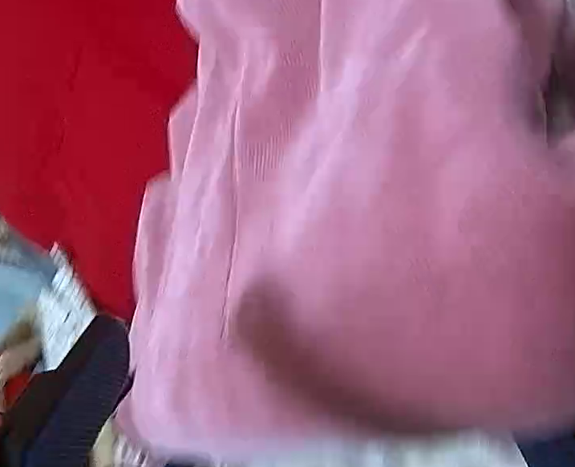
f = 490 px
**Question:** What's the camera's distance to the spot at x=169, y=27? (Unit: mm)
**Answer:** 508 mm

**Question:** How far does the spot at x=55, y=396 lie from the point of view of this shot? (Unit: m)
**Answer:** 0.082 m

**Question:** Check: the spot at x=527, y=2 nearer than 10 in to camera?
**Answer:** Yes

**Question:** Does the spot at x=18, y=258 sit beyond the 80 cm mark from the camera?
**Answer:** Yes

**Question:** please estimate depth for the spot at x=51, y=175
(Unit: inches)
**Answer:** 32.0 in

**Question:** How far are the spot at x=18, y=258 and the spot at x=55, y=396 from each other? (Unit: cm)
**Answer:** 160.6 cm

